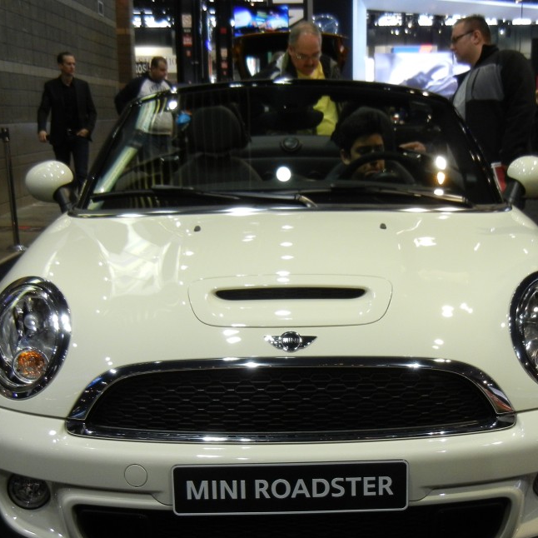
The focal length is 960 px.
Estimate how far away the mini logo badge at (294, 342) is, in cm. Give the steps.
Edge pixels: (267, 339), (315, 339)
Physical span ≈ 10.9 cm
Apparent span = 315 - 267 = 48 px
Distance from the camera = focal length · physical span / apparent span = 960 · 10.9 / 48 = 218.0 cm
